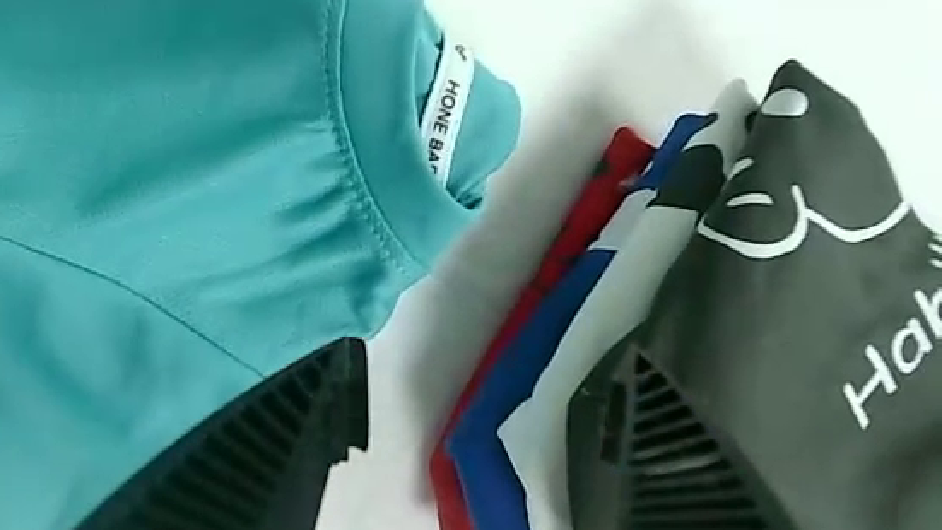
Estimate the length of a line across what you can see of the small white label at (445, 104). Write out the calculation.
Actual size ≈ 3.5 cm
Edge pixels: (430, 166), (461, 43)
Apparent size = √((461 − 430)² + (166 − 43)²) = 127 px
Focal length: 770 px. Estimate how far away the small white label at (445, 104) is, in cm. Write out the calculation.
Depth = focal length × actual size ÷ apparent size = 770 × 3.5 ÷ 127 = 21.2 cm
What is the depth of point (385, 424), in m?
0.227
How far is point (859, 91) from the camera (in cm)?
27.2
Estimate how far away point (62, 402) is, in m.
0.202
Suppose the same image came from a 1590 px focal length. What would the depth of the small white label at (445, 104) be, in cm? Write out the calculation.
Depth = focal length × actual size ÷ apparent size = 1590 × 3.5 ÷ 127 = 43.8 cm
